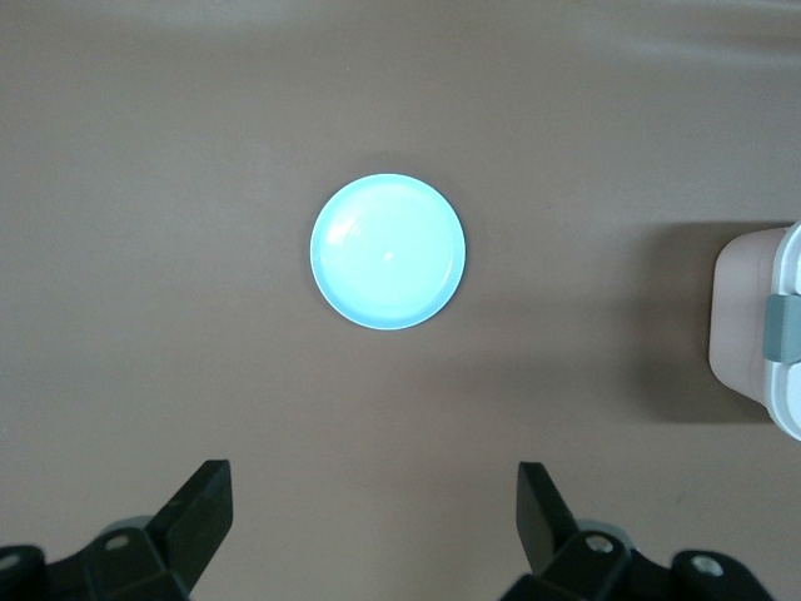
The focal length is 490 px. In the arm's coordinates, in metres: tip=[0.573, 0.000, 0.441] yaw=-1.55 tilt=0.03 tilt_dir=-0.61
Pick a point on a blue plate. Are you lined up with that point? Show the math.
Blue plate: pixel (388, 237)
Going straight down, the gripper lands at: (391, 332)
Error right in the image ≈ -0.001 m
Error up in the image ≈ 0.117 m
Image right, in the arm's axes = (cos(yaw), sin(yaw)) = (cos(-1.55), sin(-1.55)) = (0.021, -1.000)
Image up, in the arm's axes = (-sin(yaw), cos(yaw)) = (1.000, 0.021)
Move = error right × image right + error up × image up = -0.001 × (0.021, -1.000) + 0.117 × (1.000, 0.021) = (0.117, 0.003) m
New position = tip + move = (0.573, 0.000) + (0.117, 0.003) = (0.690, 0.003) m
Distance to move = √(0.117² + 0.003²) = 0.117 m
Lined up (within 0.02 m)? 0.117 ≥ 0.02, so no
